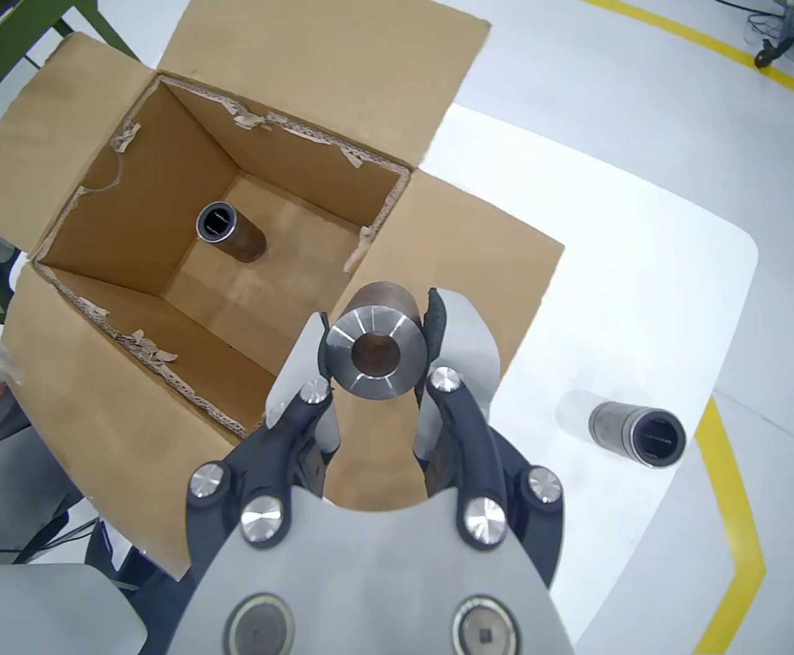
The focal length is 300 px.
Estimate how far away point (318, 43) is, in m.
0.230
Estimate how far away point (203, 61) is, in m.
0.259
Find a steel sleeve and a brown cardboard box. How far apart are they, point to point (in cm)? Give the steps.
Steel sleeve: at (375, 361), depth ≈ 10.3 cm
Brown cardboard box: at (285, 285), depth ≈ 38.0 cm
Offset in the image plane ≈ 13.7 cm
Depth offset = 38.0 - 10.3 = 27.7 cm
Total distance = sqrt(offset in the image plane^2 + depth offset^2) = sqrt(13.7^2 + 27.7^2) = 30.9 cm
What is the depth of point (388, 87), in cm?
21.7
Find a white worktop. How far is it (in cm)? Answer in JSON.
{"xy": [612, 331], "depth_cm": 32.1}
